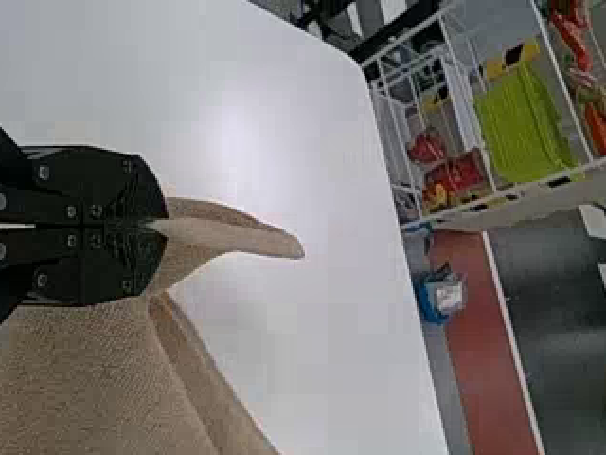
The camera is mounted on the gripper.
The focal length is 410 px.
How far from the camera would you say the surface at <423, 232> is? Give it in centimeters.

roughly 159.3 centimeters

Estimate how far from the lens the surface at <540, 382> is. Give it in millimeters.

roughly 2902 millimeters

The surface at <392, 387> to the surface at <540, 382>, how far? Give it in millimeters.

roughly 3082 millimeters

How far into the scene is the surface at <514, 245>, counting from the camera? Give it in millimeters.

roughly 3318 millimeters

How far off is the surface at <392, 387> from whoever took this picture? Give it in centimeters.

roughly 44.0 centimeters

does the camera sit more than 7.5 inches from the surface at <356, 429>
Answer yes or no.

yes

